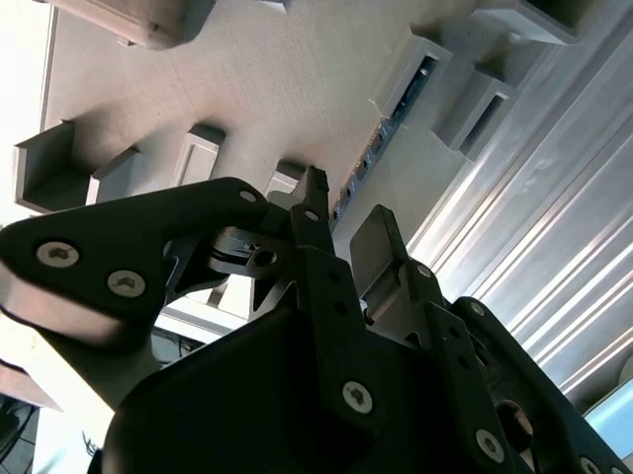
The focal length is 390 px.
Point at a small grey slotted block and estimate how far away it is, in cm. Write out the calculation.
Location: (203, 140)
Edge pixels: (180, 152), (214, 164)
Span in the image = √((214 - 180)² + (164 - 152)²) = 36 px
Actual span ≈ 1.7 cm
Depth = focal length × actual span / span in the image = 390 × 1.7 / 36 = 18.4 cm
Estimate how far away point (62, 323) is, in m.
0.064
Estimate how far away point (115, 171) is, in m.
0.189
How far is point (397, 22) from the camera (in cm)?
17.5
